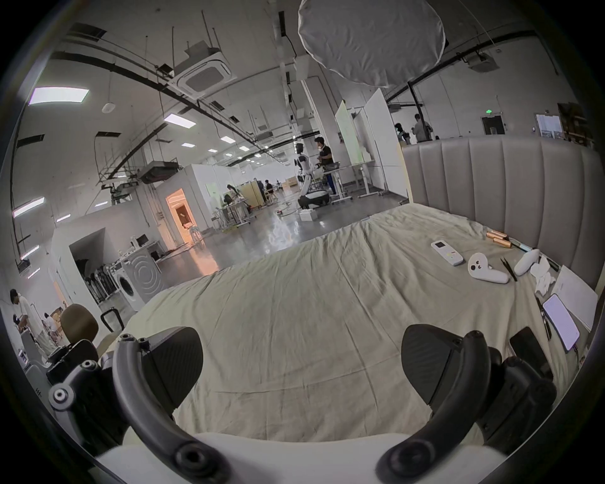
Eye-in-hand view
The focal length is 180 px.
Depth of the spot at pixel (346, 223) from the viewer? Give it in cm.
254
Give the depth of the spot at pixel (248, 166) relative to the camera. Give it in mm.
6941
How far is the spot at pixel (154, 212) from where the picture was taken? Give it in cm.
573
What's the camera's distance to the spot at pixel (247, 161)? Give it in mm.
6855
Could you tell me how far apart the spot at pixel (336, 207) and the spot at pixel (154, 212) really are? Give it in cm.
719
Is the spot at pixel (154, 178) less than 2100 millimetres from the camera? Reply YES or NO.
NO
